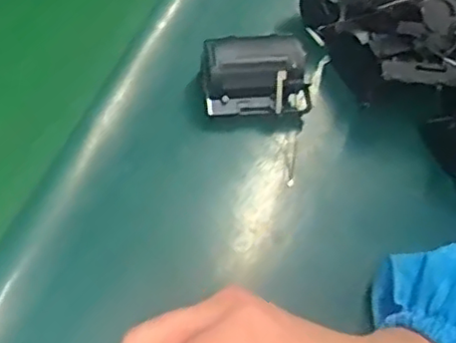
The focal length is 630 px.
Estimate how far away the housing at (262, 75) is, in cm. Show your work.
Opposite edges: (199, 75), (306, 75)
True size ≈ 7.2 cm
Size in the image = 306 - 199 = 107 px
Distance from the camera = focal length × true size / size in the image = 630 × 7.2 / 107 = 42.4 cm
